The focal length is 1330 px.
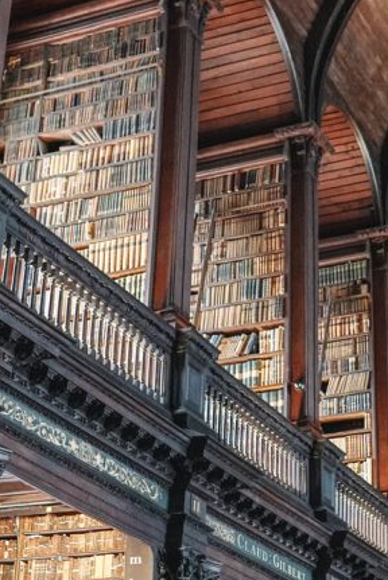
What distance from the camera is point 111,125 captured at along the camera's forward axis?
390 inches

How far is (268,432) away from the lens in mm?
10203

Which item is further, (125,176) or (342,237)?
(342,237)

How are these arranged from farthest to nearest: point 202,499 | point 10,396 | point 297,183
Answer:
point 297,183 > point 202,499 > point 10,396

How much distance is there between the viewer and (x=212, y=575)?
8.84 m

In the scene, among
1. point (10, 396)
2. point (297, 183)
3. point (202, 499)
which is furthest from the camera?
point (297, 183)

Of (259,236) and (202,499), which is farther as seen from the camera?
(259,236)

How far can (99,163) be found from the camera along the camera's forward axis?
32.4 feet

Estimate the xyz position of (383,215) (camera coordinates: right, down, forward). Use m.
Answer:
(1.95, -0.76, 13.68)

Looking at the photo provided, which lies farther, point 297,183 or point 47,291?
point 297,183

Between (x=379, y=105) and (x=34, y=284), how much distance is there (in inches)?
283

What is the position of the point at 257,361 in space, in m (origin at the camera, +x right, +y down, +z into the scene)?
(0.56, 0.62, 11.60)

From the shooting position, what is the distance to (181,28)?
32.5ft

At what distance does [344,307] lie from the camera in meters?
13.8

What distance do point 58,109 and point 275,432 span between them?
9.85ft

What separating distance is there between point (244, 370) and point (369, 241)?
8.78ft

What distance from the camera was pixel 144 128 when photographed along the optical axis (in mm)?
9712

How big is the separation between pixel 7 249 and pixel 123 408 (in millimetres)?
1298

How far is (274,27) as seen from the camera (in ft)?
38.5

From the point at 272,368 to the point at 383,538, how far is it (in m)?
2.06

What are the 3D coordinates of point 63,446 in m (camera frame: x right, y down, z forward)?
(-0.74, 0.89, 7.69)

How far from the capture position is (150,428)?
27.4 feet

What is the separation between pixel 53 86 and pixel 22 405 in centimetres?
373
